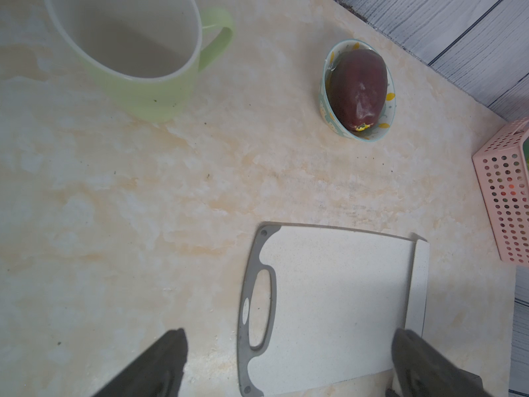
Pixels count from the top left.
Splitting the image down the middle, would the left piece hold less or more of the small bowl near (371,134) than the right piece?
less
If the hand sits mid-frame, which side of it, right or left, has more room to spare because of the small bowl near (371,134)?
left
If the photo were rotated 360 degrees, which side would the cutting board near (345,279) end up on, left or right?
right
